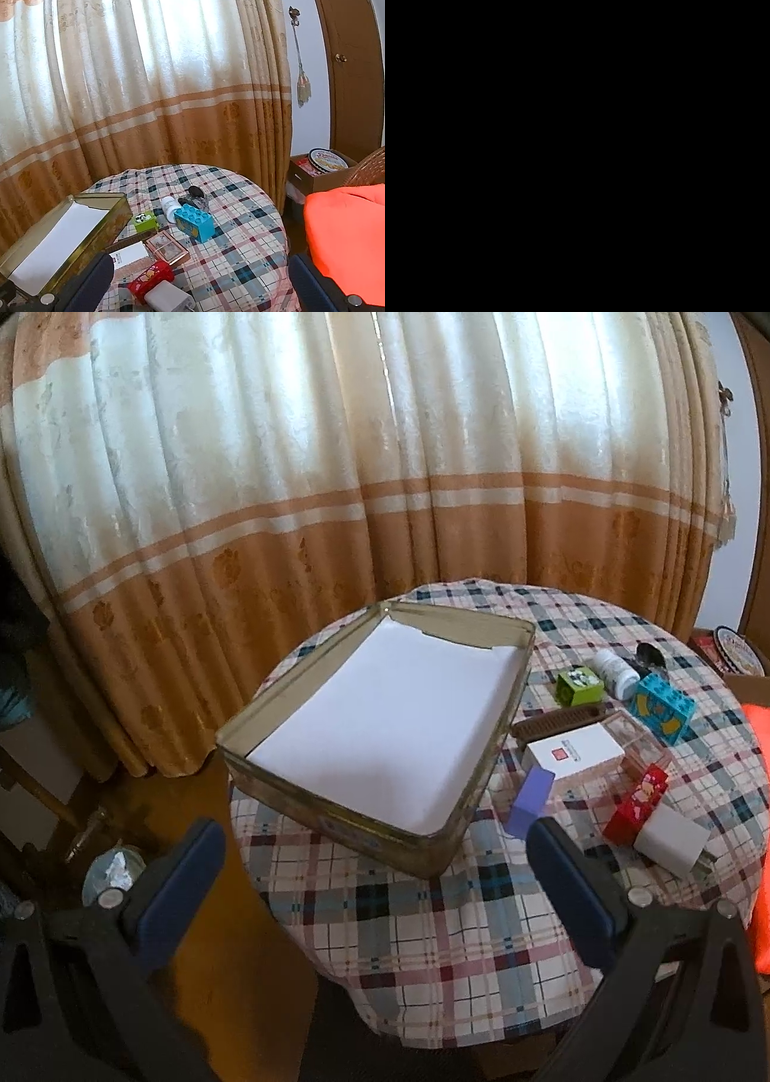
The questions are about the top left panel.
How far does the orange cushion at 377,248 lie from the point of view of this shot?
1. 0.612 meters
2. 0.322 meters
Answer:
2.
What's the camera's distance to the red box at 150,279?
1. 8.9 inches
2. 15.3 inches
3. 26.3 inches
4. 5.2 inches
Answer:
1.
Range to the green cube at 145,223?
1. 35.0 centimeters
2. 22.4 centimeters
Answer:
1.
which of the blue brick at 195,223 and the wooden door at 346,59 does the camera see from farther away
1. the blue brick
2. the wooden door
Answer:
2.
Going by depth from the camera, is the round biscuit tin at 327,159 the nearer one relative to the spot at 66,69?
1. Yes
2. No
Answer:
2.
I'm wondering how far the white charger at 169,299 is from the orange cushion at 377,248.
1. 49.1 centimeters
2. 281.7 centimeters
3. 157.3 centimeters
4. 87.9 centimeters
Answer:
1.
